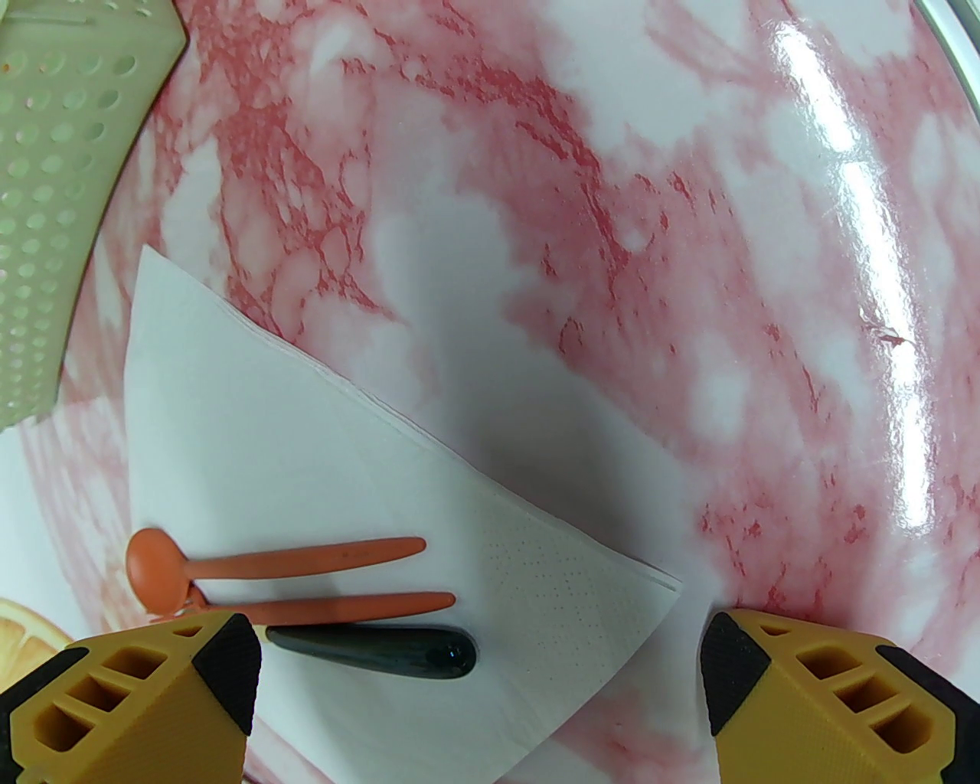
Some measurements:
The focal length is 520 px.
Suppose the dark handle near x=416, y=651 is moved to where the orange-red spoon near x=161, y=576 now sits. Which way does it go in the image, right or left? Left
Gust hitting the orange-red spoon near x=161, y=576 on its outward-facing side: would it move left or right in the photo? Right
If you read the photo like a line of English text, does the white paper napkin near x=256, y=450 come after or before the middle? Before
